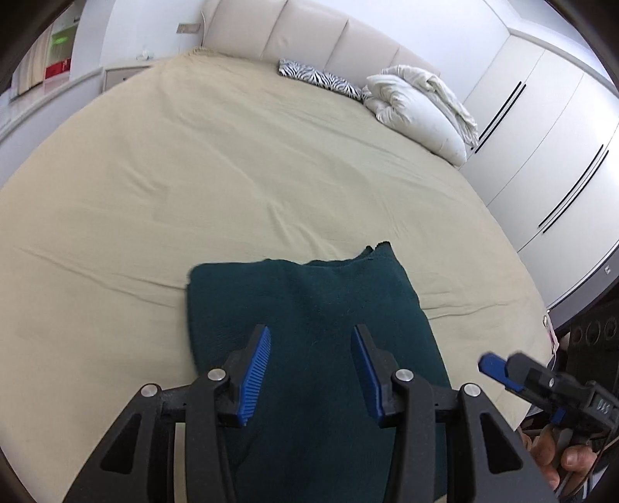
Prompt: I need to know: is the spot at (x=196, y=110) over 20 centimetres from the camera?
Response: yes

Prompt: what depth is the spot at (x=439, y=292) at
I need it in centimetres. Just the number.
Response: 33.6

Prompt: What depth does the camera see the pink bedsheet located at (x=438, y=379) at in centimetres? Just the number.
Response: pink bedsheet not visible

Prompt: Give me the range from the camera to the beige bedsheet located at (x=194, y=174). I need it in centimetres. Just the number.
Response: 27.3

